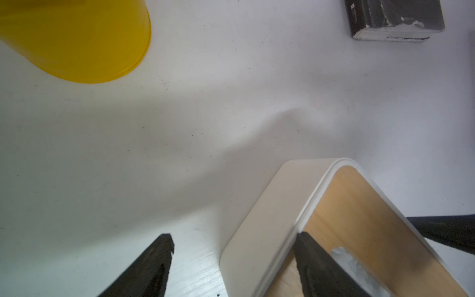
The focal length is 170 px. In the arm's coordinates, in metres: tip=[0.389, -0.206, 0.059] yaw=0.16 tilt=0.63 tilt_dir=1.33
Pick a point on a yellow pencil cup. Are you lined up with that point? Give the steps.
Yellow pencil cup: at (84, 39)
Spot straight below the gripper: (218, 215)
Error right in the picture ≈ -0.082 m
Error up in the picture ≈ 0.103 m
Picture right, in the arm's axes = (cos(yaw), sin(yaw)) = (cos(0.16), sin(0.16)) = (0.987, 0.159)
Picture up, in the arm's axes = (-sin(yaw), cos(yaw)) = (-0.159, 0.987)
Move = error right × picture right + error up × picture up = -0.082 × (0.987, 0.159) + 0.103 × (-0.159, 0.987) = (-0.097, 0.089) m
New position = tip + move = (0.389, -0.206) + (-0.097, 0.089) = (0.292, -0.117) m
Length of the move = √((-0.097)² + 0.089²) = 0.132 m
Lined up (within 0.02 m)? 0.132 ≥ 0.02, so no
